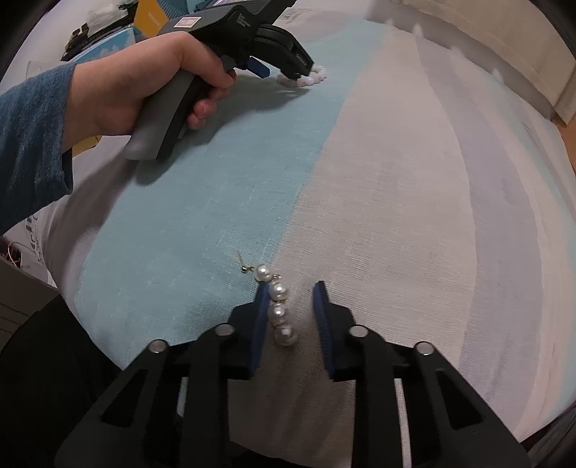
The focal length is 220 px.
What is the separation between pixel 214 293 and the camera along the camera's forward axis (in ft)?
0.391

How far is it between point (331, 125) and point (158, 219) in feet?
0.558

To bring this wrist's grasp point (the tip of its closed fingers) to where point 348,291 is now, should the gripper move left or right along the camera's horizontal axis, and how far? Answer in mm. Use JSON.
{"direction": "right", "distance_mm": 31}

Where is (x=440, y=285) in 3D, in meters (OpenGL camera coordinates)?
(0.101, -0.035, -0.126)

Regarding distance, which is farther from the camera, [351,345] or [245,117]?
[245,117]

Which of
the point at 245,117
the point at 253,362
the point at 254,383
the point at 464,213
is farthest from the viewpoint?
the point at 245,117

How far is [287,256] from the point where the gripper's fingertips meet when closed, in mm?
24

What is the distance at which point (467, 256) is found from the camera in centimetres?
13.7

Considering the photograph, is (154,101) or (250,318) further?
(154,101)

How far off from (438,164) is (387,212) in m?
0.099

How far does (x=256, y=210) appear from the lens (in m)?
0.145

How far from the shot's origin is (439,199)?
0.158 meters

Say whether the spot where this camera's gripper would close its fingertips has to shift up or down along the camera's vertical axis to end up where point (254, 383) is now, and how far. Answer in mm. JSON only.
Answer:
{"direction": "down", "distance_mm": 44}

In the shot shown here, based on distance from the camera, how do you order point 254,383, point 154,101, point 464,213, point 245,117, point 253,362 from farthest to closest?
point 245,117, point 464,213, point 154,101, point 254,383, point 253,362

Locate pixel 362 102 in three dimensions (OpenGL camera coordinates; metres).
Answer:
(0.080, 0.155, -0.220)

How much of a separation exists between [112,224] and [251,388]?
0.158 metres

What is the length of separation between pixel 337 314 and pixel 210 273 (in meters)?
0.078

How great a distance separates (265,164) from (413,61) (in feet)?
2.021

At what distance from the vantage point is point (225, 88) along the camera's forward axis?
0.504 ft

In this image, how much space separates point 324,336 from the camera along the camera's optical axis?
83 mm

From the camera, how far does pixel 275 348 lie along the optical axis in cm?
10.8

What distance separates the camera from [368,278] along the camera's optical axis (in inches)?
5.03

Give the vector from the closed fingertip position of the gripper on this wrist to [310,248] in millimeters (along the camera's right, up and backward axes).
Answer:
(9, 28, -6)

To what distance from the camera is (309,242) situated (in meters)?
0.136

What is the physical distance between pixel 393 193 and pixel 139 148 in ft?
0.656

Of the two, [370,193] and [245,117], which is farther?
[245,117]

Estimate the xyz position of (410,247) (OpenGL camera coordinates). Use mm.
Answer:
(80, -9, -138)
